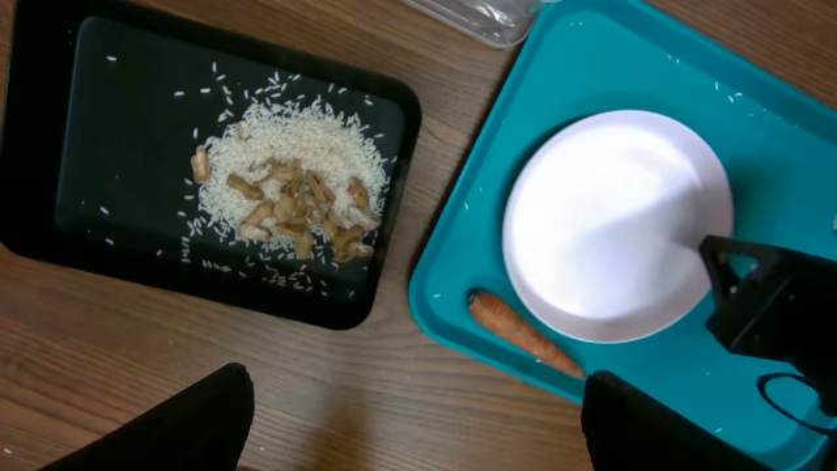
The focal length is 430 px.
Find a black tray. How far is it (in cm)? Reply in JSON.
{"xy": [100, 144], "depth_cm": 32.2}
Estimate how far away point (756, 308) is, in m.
0.253
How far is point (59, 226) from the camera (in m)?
0.332
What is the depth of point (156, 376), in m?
0.359
